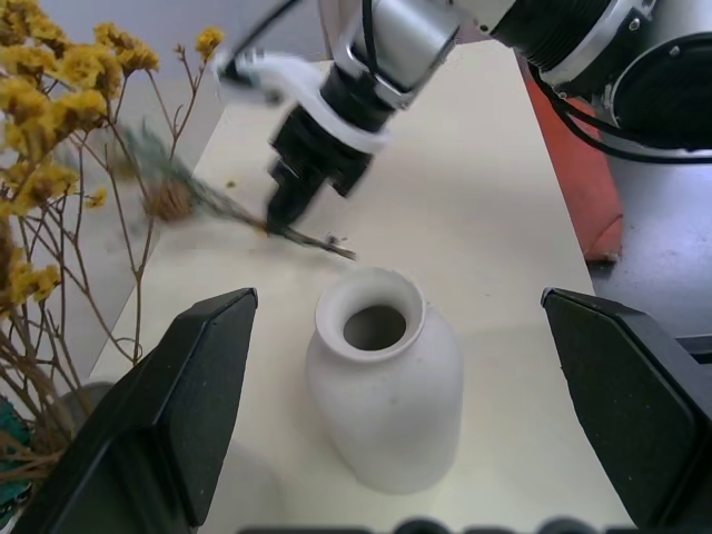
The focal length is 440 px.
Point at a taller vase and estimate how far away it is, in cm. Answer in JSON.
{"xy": [384, 358], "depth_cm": 17.6}
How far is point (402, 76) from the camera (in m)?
0.251
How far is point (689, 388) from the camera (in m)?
0.062
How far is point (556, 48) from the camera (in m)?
0.241
